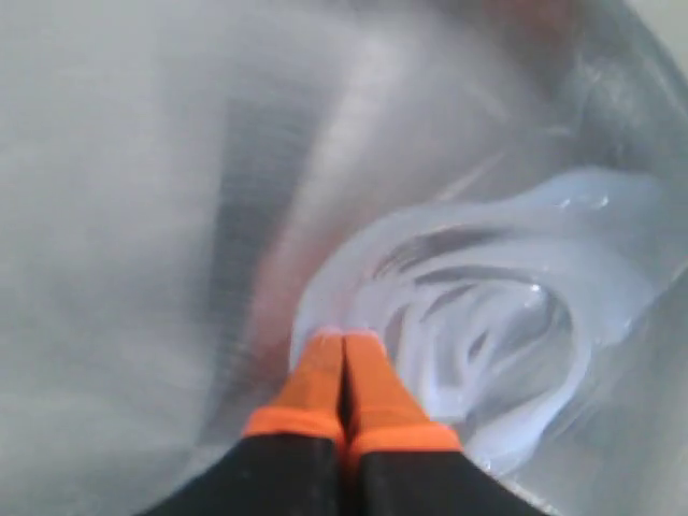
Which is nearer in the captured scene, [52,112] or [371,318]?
[52,112]

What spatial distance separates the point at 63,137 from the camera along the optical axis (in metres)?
0.10

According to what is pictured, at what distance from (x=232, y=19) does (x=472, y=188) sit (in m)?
0.06

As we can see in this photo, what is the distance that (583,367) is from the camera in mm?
127

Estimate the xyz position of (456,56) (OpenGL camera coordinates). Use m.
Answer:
(0.022, 0.034, -0.102)

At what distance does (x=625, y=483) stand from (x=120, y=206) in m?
0.14

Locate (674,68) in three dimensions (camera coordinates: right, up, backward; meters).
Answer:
(0.066, 0.033, -0.106)

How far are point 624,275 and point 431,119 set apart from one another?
0.06 metres

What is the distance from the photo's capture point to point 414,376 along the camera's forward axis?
12.6cm

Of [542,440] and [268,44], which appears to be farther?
[542,440]

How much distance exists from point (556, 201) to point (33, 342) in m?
0.11

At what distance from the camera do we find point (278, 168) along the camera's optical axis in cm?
10.6

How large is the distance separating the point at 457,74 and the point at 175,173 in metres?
0.06

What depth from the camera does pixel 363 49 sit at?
0.10 meters

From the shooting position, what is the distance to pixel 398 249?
0.378ft

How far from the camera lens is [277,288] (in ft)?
0.38

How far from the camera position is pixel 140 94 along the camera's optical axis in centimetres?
9.9

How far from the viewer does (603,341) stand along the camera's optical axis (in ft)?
0.41

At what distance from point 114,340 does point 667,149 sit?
0.12 metres

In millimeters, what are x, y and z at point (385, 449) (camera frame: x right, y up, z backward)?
(6, -30, -74)
